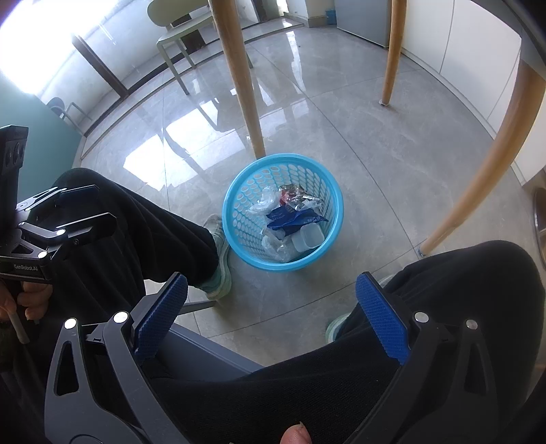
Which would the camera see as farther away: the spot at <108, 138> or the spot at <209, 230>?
the spot at <108, 138>
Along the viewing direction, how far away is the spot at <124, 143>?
118.2cm
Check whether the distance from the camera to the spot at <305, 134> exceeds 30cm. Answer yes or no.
yes
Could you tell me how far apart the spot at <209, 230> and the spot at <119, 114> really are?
174.4cm
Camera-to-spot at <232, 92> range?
103.1cm
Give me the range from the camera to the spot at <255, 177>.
52.6cm
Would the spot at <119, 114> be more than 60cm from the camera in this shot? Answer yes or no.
yes
